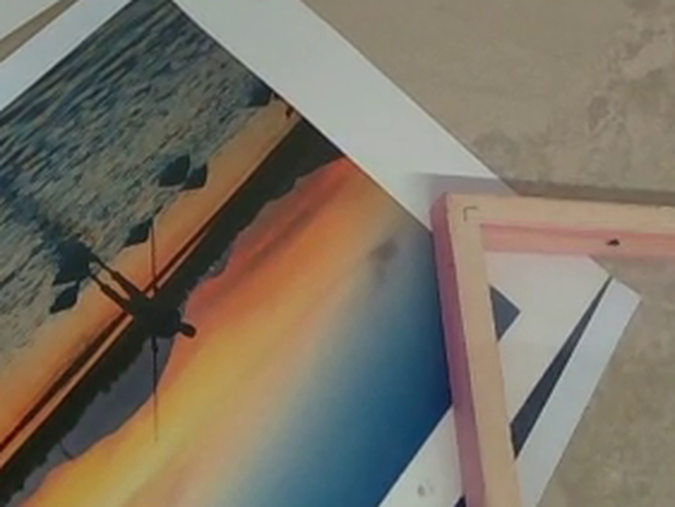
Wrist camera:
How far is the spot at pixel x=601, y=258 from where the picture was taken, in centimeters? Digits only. 46.3
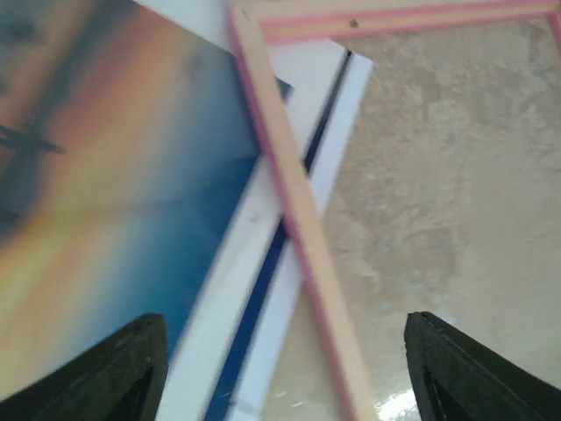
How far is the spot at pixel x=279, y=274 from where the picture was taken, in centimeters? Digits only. 21.2
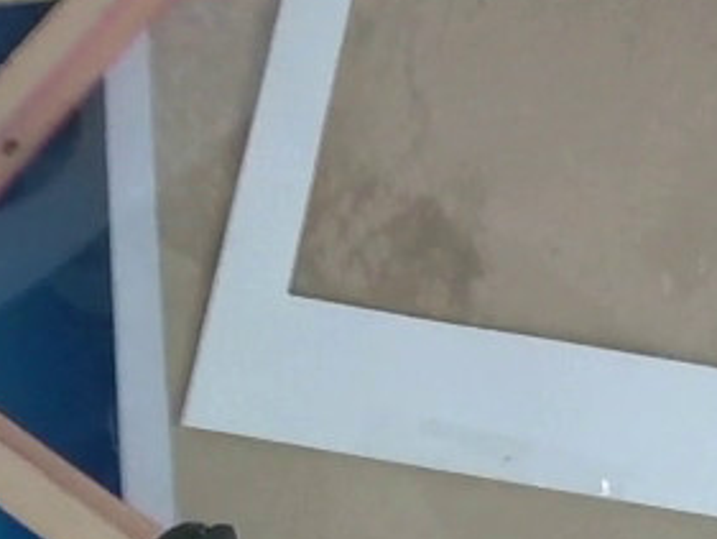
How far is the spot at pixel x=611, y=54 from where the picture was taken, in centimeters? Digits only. 37.8
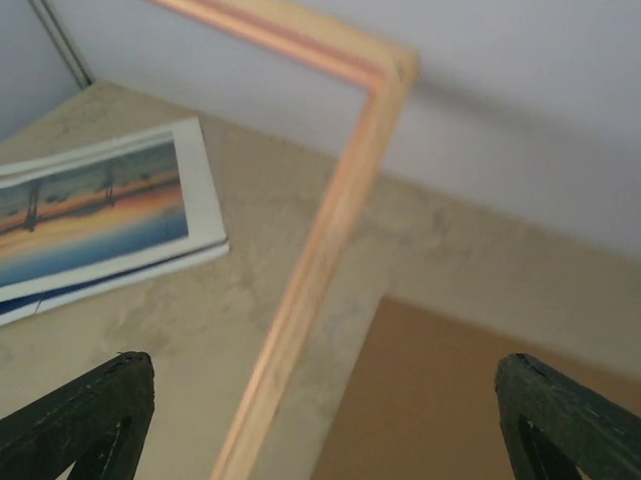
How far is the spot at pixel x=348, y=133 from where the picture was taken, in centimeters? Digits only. 60.5
